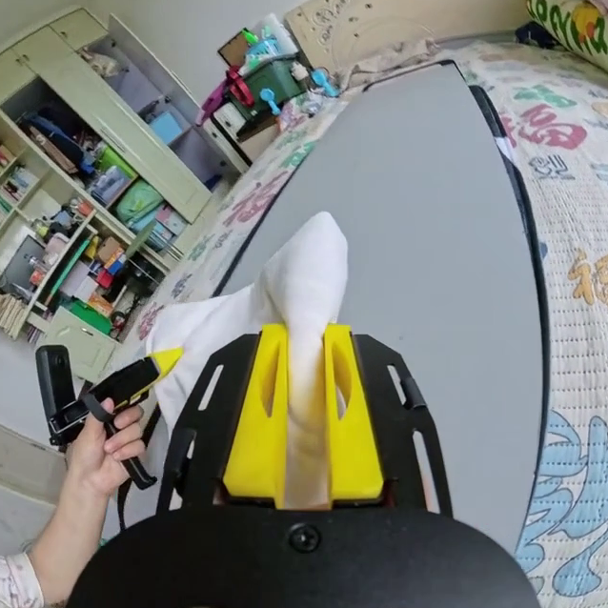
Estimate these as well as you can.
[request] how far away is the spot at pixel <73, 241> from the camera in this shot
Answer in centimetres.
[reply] Close to 369.9 centimetres.
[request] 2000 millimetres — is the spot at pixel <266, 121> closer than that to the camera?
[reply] No.
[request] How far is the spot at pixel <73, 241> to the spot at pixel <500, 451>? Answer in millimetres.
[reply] Straight line: 5659 millimetres.
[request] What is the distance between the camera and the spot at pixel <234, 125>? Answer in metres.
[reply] I'd estimate 3.972 metres.
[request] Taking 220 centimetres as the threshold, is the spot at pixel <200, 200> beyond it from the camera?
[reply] Yes.
